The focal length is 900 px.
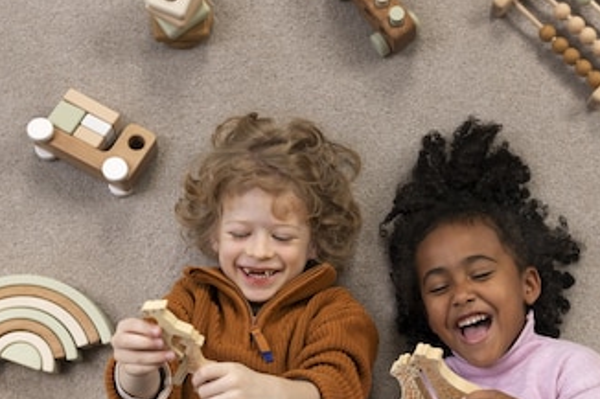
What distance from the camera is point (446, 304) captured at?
3.70ft

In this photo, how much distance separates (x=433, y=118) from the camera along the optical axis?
4.54 ft

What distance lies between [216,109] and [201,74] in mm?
63

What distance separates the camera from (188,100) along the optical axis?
1447mm

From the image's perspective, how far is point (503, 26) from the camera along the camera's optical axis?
4.60 feet

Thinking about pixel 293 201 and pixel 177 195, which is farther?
pixel 177 195

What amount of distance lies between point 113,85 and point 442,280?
0.64 metres

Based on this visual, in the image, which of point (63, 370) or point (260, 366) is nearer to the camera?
point (260, 366)

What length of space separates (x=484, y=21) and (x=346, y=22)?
0.22 meters

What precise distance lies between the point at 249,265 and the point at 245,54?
1.39 feet

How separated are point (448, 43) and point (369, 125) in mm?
180

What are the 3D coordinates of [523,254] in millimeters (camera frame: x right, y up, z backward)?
(304, -74, -1199)

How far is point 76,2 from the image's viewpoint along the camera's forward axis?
4.96ft

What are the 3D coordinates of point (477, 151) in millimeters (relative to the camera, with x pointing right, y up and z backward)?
(260, 71, -1311)

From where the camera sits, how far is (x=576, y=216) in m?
1.32

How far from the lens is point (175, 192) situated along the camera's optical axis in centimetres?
141

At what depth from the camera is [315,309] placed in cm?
118

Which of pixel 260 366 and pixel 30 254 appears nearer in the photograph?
pixel 260 366

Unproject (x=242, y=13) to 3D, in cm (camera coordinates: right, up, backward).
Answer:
(-9, 29, -147)

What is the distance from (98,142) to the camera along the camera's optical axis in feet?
4.55

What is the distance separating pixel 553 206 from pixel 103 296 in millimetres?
689
